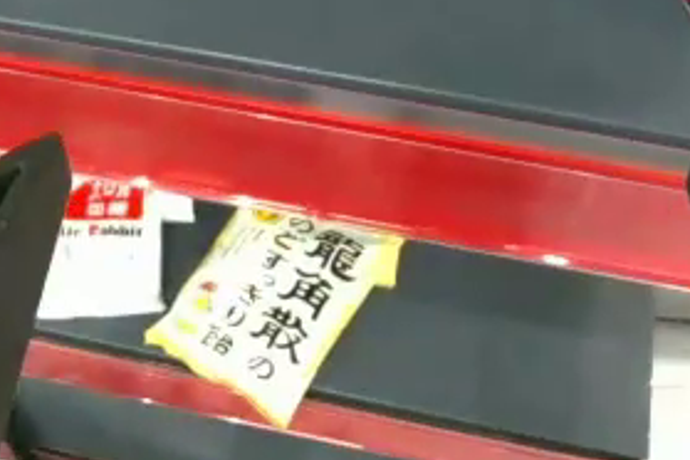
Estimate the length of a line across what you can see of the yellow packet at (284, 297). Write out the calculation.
Physical size ≈ 12.4 cm
Opposite edges: (213, 245), (338, 337)
Size in the image = sqrt((338 - 213)^2 + (337 - 245)^2) = 155 px
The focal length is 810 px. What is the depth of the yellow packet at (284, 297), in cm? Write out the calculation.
Depth = focal length * physical size / size in the image = 810 * 12.4 / 155 = 64.8 cm
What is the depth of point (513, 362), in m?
0.61
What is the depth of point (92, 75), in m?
0.24
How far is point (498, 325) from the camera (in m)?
0.63
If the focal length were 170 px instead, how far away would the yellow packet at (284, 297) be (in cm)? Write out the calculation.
Depth = focal length * physical size / size in the image = 170 * 12.4 / 155 = 13.6 cm
